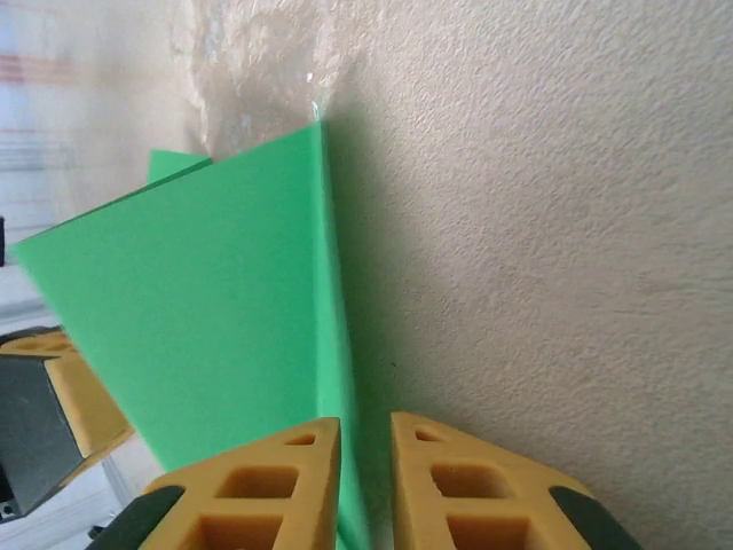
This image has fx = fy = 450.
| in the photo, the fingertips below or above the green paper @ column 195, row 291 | Below. |
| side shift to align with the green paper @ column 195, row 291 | 44 mm left. |
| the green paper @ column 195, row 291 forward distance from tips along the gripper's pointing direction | 30 mm. |
